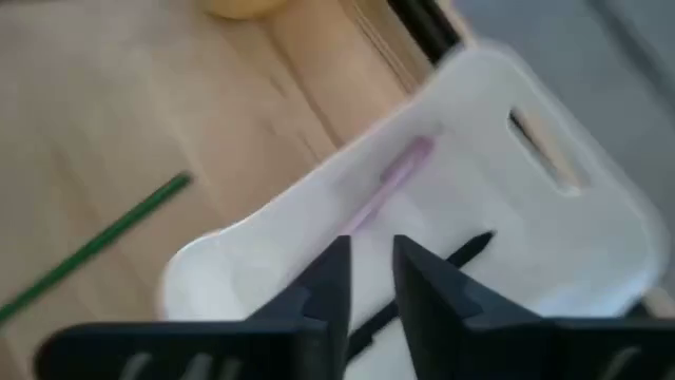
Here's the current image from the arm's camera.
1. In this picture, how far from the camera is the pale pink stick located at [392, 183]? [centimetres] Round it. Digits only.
23
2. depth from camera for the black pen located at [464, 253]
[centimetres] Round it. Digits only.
23
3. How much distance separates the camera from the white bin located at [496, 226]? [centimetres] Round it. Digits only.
23
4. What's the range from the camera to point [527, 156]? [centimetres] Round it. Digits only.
23
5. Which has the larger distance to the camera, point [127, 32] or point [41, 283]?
point [127, 32]
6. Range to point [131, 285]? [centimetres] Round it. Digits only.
20
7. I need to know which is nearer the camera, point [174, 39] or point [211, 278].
point [211, 278]
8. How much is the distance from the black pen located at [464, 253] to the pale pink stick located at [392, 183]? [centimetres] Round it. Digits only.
7
